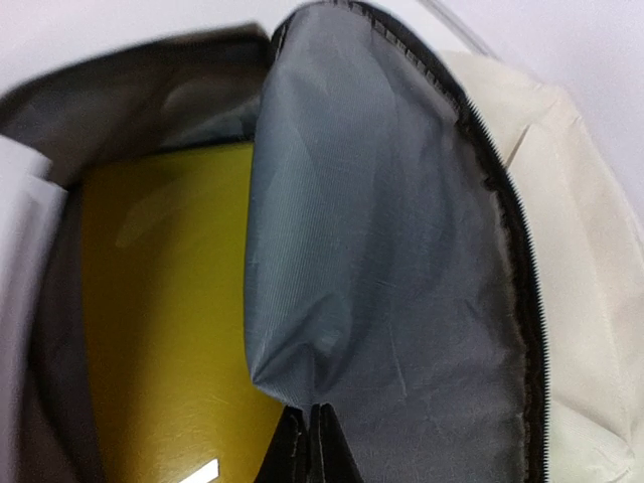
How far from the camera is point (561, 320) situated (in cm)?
20.5

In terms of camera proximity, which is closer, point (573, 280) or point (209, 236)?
point (209, 236)

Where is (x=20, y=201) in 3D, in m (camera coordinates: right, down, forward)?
(-0.202, -0.028, 0.178)

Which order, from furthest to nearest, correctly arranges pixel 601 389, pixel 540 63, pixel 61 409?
pixel 540 63 → pixel 601 389 → pixel 61 409

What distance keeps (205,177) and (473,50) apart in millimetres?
271

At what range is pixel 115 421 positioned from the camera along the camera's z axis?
0.154 meters

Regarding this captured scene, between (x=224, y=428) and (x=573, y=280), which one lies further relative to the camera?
(x=573, y=280)

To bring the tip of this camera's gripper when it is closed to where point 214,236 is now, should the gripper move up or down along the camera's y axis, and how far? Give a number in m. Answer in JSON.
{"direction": "up", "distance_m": 0.054}

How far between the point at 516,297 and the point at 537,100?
188mm

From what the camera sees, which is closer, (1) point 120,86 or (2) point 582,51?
(1) point 120,86

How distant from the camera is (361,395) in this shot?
0.160m

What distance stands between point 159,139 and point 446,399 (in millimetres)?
226

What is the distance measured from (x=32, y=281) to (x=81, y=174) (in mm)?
76

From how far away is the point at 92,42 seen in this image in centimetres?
21.6

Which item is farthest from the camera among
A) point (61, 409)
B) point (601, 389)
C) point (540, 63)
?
point (540, 63)

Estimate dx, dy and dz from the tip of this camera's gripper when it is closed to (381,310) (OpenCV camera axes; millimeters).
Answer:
(33, -16, 83)

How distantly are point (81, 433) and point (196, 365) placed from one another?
3.45 inches

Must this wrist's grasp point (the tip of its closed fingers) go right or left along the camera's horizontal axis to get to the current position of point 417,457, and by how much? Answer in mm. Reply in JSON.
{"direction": "right", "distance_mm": 52}

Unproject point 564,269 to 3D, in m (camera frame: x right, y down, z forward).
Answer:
(0.189, 0.020, 0.216)

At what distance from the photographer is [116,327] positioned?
168 mm

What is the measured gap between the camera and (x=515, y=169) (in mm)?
227

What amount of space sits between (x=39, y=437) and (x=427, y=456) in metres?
0.224

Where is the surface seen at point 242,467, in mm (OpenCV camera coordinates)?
(-38, 118, 153)

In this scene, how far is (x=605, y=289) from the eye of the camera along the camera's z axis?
0.214 m

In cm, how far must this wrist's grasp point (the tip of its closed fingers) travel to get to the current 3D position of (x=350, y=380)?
7.0

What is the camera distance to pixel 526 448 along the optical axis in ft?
0.549

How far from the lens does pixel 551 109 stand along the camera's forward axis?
25.0 centimetres
